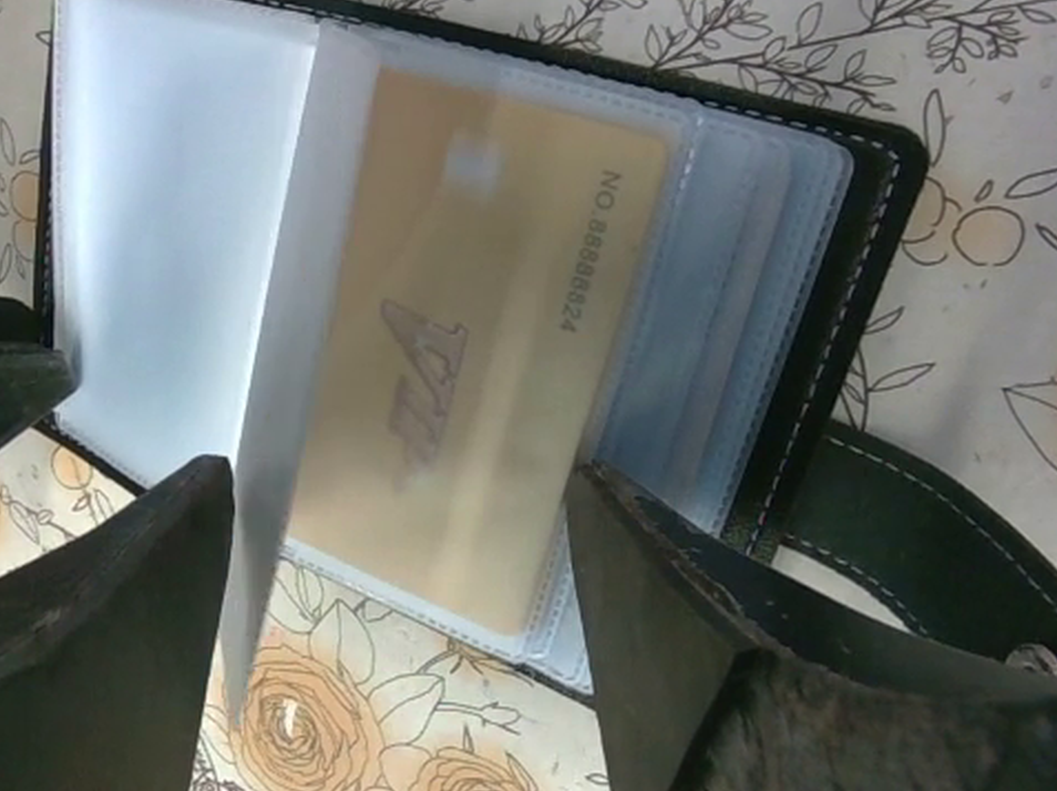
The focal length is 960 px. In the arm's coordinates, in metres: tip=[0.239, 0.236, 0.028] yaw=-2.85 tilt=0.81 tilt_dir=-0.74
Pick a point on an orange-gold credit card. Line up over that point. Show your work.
Orange-gold credit card: at (462, 355)
Where the gripper would land: (452, 449)
Gap right in the image ≈ 0.002 m
Gap up in the image ≈ 0.017 m
Image right, in the arm's axes = (cos(yaw), sin(yaw)) = (cos(-2.85), sin(-2.85)) = (-0.958, -0.287)
Image up, in the arm's axes = (-sin(yaw), cos(yaw)) = (0.287, -0.958)
Move = gap right * image right + gap up * image up = 0.002 * (-0.958, -0.287) + 0.017 * (0.287, -0.958) = (0.003, -0.017) m
Target = tip + move = (0.239, 0.236) + (0.003, -0.017) = (0.242, 0.219) m
Distance to move = sqrt(0.003^2 + (-0.017)^2) = 0.017 m
Lined up before moving (within 0.02 m)? 0.017 < 0.02, so yes
